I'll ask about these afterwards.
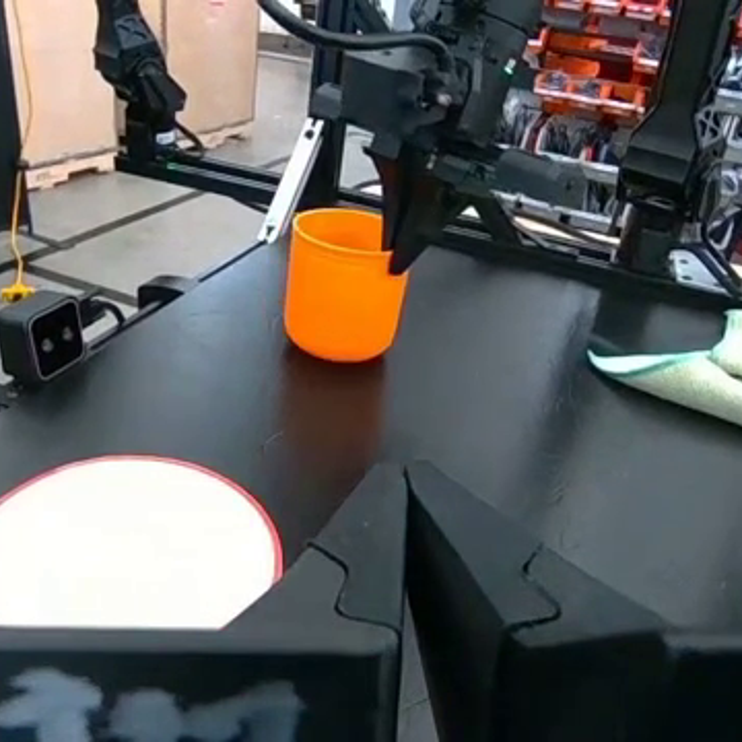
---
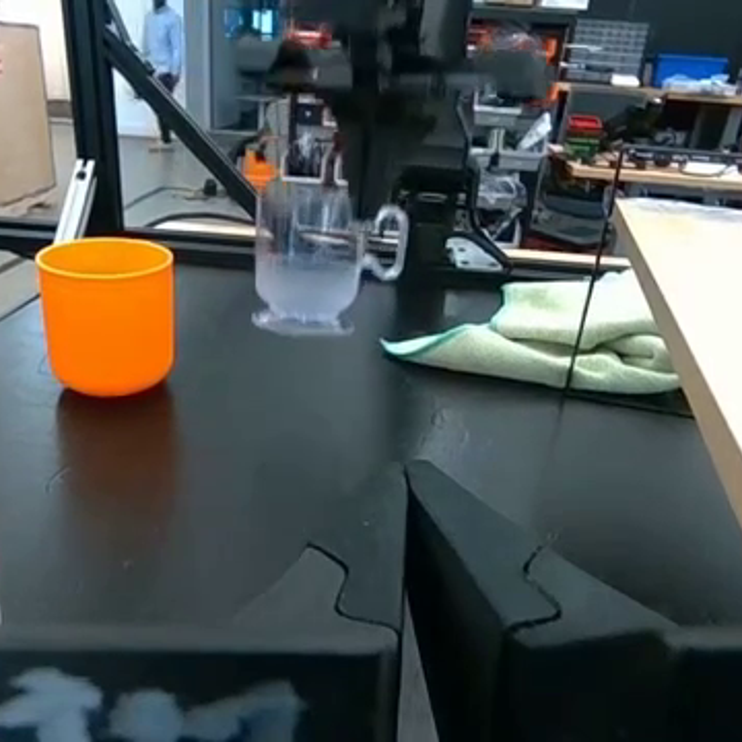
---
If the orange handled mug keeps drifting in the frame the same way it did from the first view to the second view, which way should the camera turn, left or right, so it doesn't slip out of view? left
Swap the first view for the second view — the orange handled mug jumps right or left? left
